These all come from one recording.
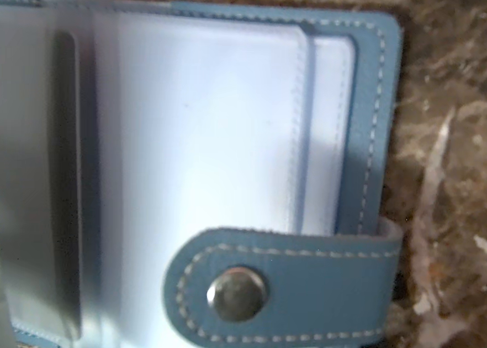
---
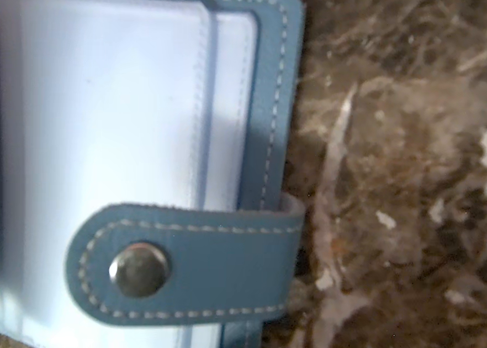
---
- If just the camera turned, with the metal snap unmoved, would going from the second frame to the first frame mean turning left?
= yes
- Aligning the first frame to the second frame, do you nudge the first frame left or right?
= left
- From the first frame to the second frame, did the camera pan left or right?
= right
